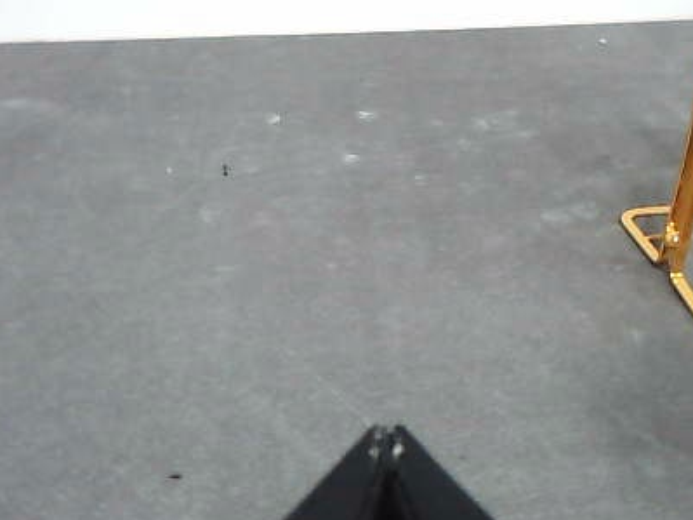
Q1. Please tell me whether the surface at (384, 489) or the surface at (679, 397) is farther from the camera.
A1. The surface at (679, 397).

Q2. Measure the surface at (452, 79) to the surface at (612, 47), straight line. [centimeters] Roughly is fine.
A2. ~16 cm.

Q3. Need the camera-distance difference: the surface at (202, 226) minus the surface at (488, 446). [centimeters] Roughly is fine.
A3. ~14 cm.

Q4. Is the surface at (612, 47) at a shallower depth than the surface at (653, 261)?
A4. No.

Q5. From this vantage point, how far off is the surface at (452, 79) in centimeters? Roughly is fine.
A5. ~60 cm.

